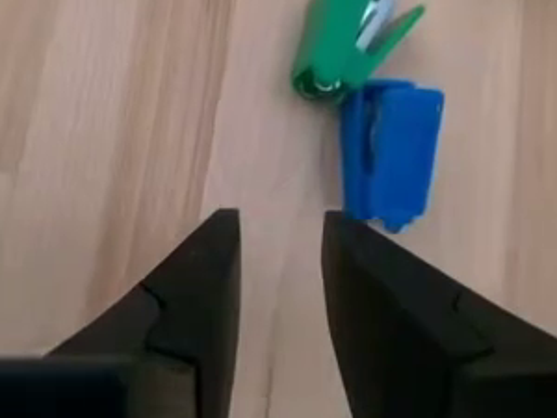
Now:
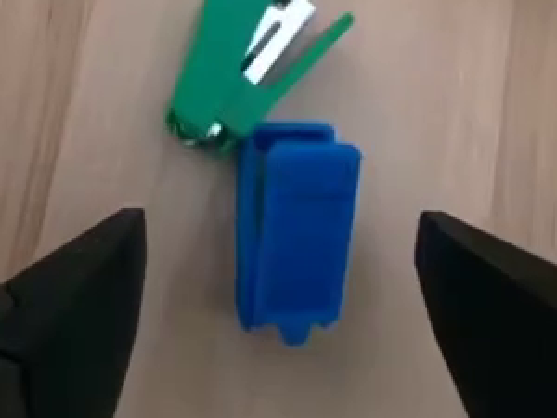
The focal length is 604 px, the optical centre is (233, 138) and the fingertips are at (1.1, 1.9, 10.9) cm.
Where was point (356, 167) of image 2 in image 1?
[441, 105]
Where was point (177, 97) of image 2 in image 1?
[305, 62]
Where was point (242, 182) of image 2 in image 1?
[350, 123]
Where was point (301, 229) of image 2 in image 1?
[403, 148]
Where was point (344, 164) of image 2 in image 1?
[435, 103]
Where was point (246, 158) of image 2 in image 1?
[356, 105]
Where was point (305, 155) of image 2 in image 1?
[409, 97]
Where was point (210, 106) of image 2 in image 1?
[336, 67]
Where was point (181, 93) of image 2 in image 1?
[315, 58]
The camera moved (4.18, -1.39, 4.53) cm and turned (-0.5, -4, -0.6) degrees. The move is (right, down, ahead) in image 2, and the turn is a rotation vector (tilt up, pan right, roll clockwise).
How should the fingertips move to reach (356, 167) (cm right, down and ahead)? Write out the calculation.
Match in image 1: (441, 105)
Lens distortion: small
With the camera's turn undone = (441, 105) rotated by (0.5, 4, 0.6) degrees = (490, 101)
Parallax in x = 490 - 356 = 134 px
Pixels from centre = 490 - 233 = 257 px
Depth = (focal length · move right - pixels from centre · move ahead) / parallax = (604 · 4.18 - 257 · 4.53) / 134 = (2524.72 - 1164.21) / 134 = 1360.51 / 134 = 10.2 cm
Right of the camera = (x - centre x) · depth / focal length = (356 - 233) · 10.2 / 604 = 2.1 cm
Down from the camera = (y - centre y) · depth / focal length = (167 - 138) · 10.2 / 604 = 0.5 cm
From the fingertips = (right, down, depth) - fingertips = (2.1, 0.5, 10.2) - (1.1, 1.9, 10.9) = (1.0, -1.4, -0.7) cm
If I closed now, would that point be between the fingertips? maybe
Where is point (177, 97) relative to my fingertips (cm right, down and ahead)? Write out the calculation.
Match in image 1: (305, 62)
Lens distortion: small
With the camera's turn undone = (305, 62) rotated by (0.5, 4, 0.6) degrees = (349, 57)
Parallax in x = 349 - 177 = 172 px
Pixels from centre = 349 - 233 = 116 px
Depth = (focal length · move right - pixels from centre · move ahead) / parallax = (604 · 4.18 - 116 · 4.53) / 172 = (2524.72 - 525.48) / 172 = 1999.24 / 172 = 11.6 cm
Right of the camera = (x - centre x) · depth / focal length = (177 - 233) · 11.6 / 604 = -1.1 cm
Down from the camera = (y - centre y) · depth / focal length = (97 - 138) · 11.6 / 604 = -0.8 cm
From the fingertips = (right, down, depth) - fingertips = (-1.1, -0.8, 11.6) - (1.1, 1.9, 10.9) = (-2.2, -2.7, 0.7) cm
If I closed now, would that point be between the fingertips? no
